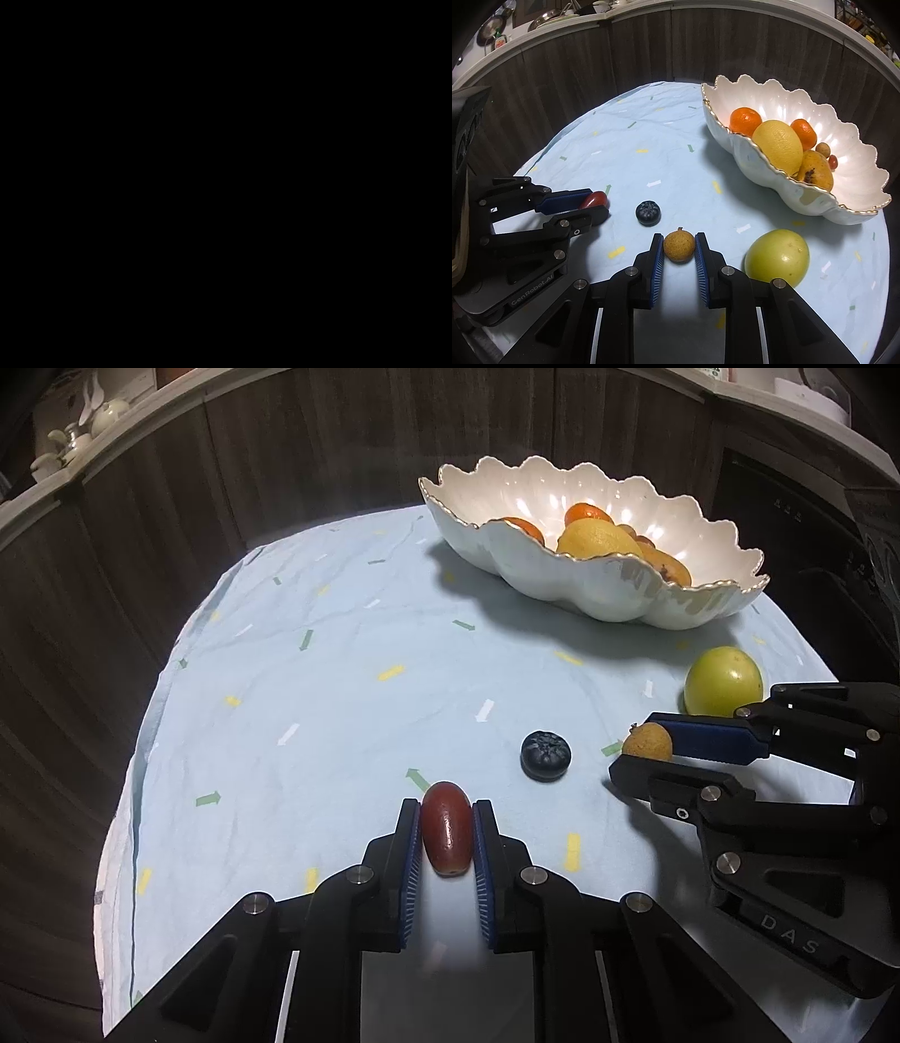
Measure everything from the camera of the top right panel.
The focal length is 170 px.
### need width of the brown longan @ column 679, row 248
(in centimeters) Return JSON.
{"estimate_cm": 2.2}

